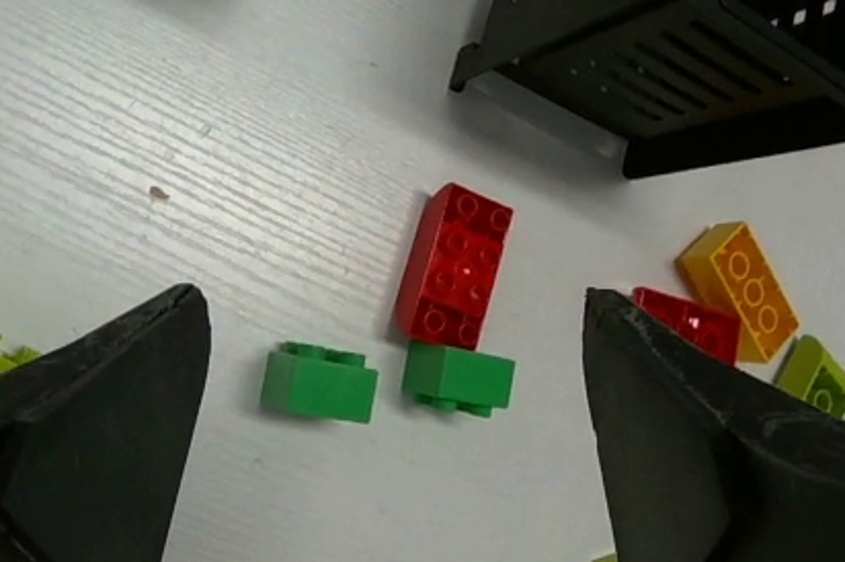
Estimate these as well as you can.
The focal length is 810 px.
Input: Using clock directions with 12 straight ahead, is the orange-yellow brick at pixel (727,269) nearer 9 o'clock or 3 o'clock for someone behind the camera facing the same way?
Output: 3 o'clock
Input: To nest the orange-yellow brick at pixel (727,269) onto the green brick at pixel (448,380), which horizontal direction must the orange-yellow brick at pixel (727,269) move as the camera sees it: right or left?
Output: left
